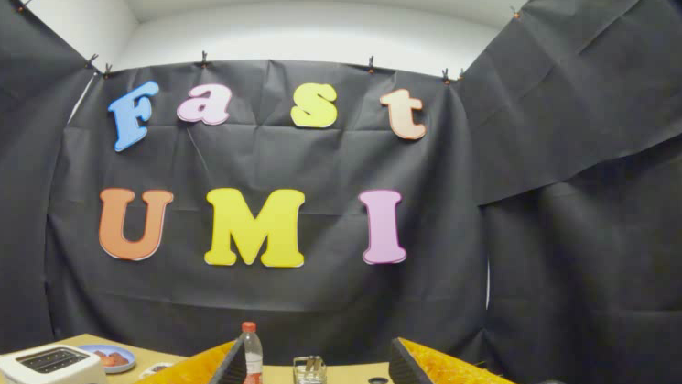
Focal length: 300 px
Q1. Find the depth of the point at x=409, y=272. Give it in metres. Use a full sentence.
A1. In camera coordinates, the point at x=409, y=272 has a depth of 1.061 m.

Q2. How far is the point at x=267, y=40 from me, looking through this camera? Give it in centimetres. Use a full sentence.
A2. From the viewpoint of this photo, the point at x=267, y=40 is 142.0 cm away.

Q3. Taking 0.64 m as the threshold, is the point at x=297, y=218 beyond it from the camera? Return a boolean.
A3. True

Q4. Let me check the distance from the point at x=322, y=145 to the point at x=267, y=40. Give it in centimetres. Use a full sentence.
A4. The Euclidean distance from the point at x=322, y=145 to the point at x=267, y=40 measures 88.8 cm.

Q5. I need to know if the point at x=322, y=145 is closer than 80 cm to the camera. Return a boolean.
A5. False

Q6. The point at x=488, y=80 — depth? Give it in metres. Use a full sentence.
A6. Measured from the camera, the point at x=488, y=80 is 1.049 m away.

